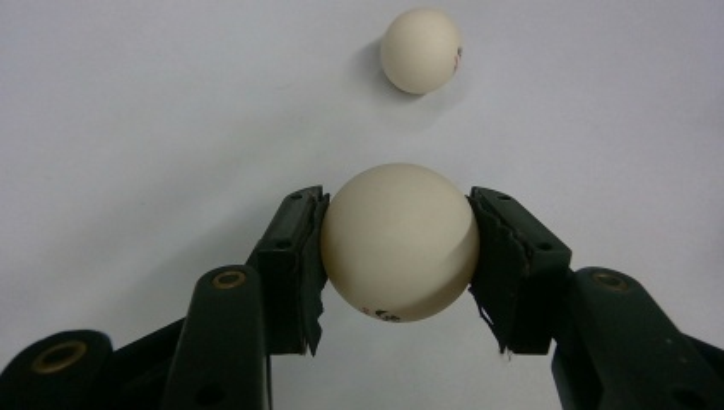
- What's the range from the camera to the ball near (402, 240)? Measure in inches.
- 2.8 inches
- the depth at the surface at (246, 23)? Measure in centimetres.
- 20.5 centimetres
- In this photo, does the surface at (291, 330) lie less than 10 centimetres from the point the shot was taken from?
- Yes
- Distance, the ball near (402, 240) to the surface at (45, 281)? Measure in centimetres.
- 17.3 centimetres
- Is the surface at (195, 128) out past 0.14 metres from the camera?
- Yes
